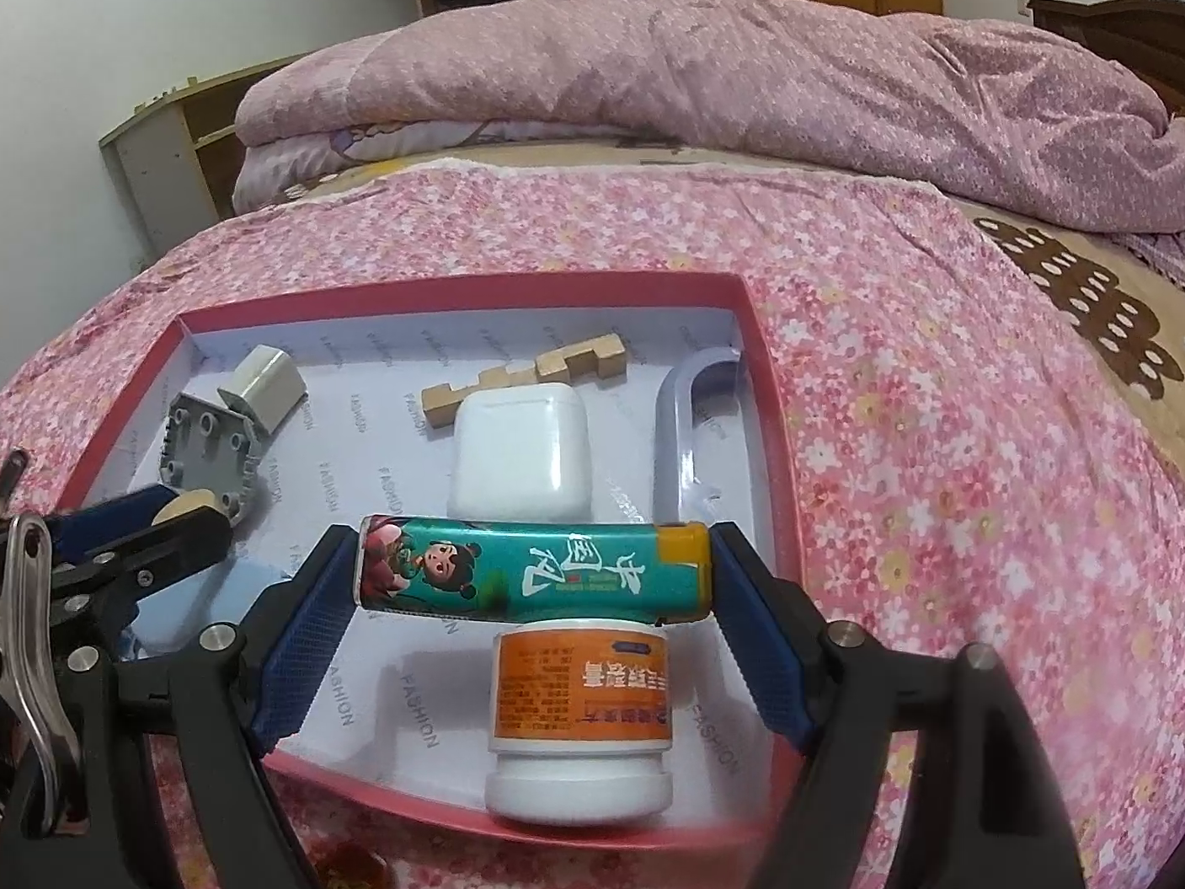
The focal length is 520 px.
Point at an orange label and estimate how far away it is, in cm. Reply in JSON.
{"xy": [582, 720], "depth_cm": 8.3}
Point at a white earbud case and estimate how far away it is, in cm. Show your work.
Position in the image: (523, 447)
Edge pixels: (456, 453), (590, 453)
Span in pixels = 590 - 456 = 134 px
Physical span ≈ 4.1 cm
Depth = focal length × physical span / span in pixels = 520 × 4.1 / 134 = 15.9 cm
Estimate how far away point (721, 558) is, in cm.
10.0
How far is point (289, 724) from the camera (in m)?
0.07
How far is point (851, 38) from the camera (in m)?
0.42
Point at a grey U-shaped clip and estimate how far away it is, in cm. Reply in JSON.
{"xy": [675, 431], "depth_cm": 15.2}
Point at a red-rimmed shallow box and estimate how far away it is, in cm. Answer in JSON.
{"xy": [767, 417], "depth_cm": 14.2}
